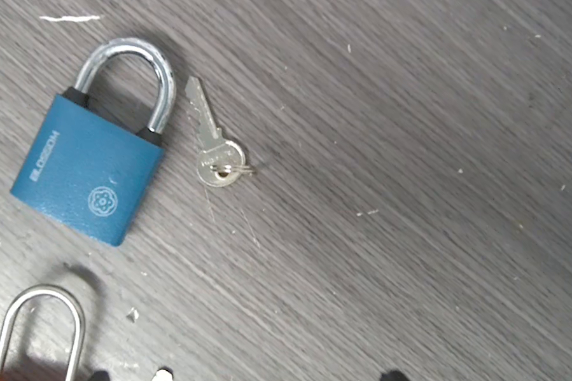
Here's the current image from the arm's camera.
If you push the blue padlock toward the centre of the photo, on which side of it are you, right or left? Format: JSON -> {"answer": "left"}
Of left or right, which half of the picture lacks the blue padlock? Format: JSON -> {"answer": "right"}
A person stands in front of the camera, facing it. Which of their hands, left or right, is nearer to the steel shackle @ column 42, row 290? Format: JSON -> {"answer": "right"}
